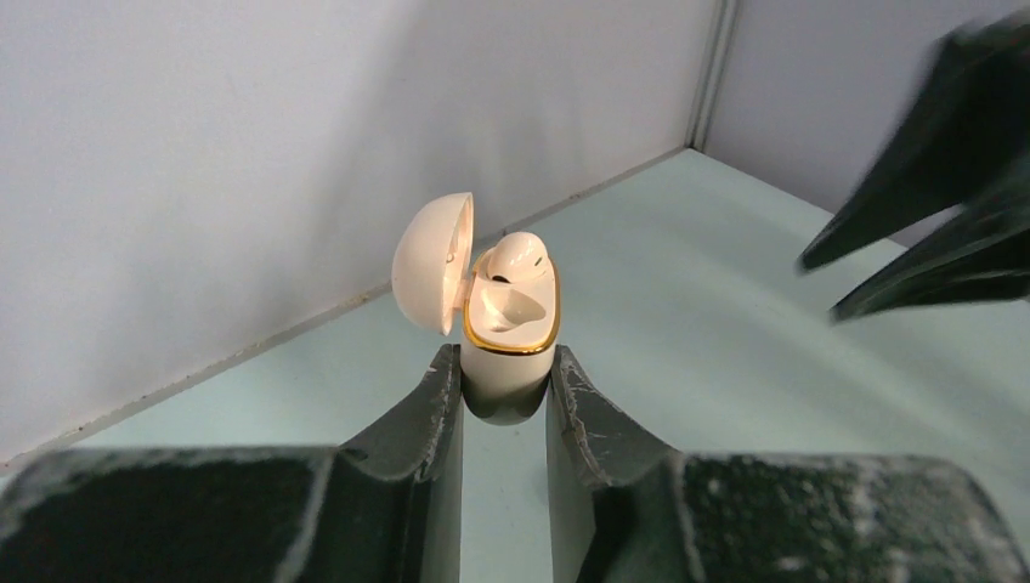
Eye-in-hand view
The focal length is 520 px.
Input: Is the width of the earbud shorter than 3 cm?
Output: Yes
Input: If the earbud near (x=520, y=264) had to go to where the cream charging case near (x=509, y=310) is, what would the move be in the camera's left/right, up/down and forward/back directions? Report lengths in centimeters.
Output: 0.3 cm left, 1.1 cm down and 0.8 cm back
